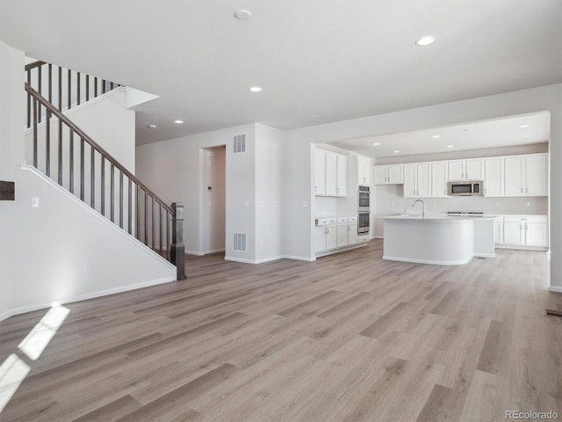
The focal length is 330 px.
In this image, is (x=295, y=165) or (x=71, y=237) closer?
(x=71, y=237)

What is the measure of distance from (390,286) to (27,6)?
4.81 meters

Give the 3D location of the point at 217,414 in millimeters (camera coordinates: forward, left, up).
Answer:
(1729, 334, -1067)

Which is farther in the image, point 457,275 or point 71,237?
point 457,275

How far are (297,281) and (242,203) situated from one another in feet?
7.31

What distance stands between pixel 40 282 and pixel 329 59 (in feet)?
12.8

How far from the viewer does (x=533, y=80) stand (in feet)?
13.4

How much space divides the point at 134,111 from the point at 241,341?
448 centimetres

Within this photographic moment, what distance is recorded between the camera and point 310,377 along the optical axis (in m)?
2.12

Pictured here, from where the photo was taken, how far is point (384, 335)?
110 inches

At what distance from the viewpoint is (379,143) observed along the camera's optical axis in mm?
8016

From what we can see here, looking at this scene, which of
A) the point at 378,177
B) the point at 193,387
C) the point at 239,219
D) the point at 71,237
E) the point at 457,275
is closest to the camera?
the point at 193,387

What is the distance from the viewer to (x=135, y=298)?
12.8ft

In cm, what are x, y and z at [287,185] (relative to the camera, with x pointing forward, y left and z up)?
(688, -14, 54)

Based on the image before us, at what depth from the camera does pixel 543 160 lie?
7.92 meters

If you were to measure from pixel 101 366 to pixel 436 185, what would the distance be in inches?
364

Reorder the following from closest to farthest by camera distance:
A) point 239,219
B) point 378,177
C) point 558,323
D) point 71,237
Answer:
point 558,323 < point 71,237 < point 239,219 < point 378,177

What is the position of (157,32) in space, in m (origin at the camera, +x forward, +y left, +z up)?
(2.99, 1.12, 1.62)

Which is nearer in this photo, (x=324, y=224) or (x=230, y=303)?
(x=230, y=303)

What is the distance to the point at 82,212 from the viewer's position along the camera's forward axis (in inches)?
150

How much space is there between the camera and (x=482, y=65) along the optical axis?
3.63 m

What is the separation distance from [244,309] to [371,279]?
2296 mm

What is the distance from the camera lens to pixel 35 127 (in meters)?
3.49
